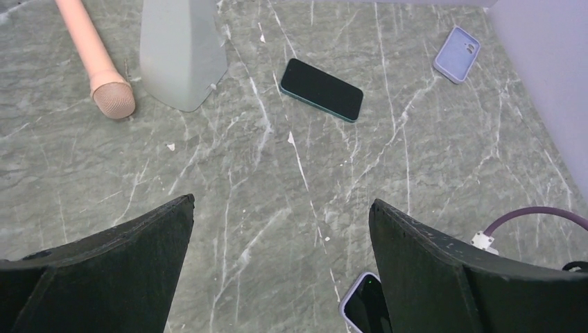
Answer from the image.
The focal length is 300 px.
In the left-right direction, the lilac phone case at column 366, row 273 is displaced from the claw by 0.112 m right.
Along the tool axis, the lilac phone case at column 366, row 273 sits beyond the tool tip by 0.077 m.
